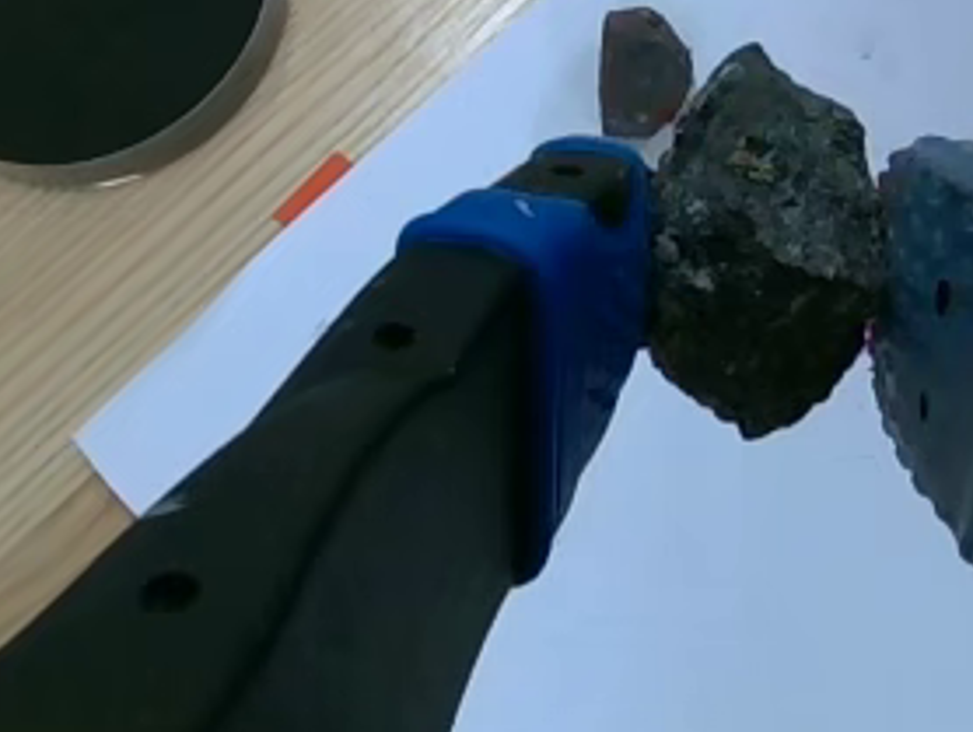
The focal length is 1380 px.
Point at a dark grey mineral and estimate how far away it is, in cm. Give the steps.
Position in the image: (771, 215)
Edge pixels: (657, 238), (885, 245)
Size in pixels = sqrt((885 - 657)**2 + (245 - 238)**2) = 228 px
True size ~ 2.2 cm
Depth = focal length * true size / size in pixels = 1380 * 2.2 / 228 = 13.3 cm
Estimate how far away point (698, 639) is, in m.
0.257
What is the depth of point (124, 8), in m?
0.315
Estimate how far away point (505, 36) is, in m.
0.307
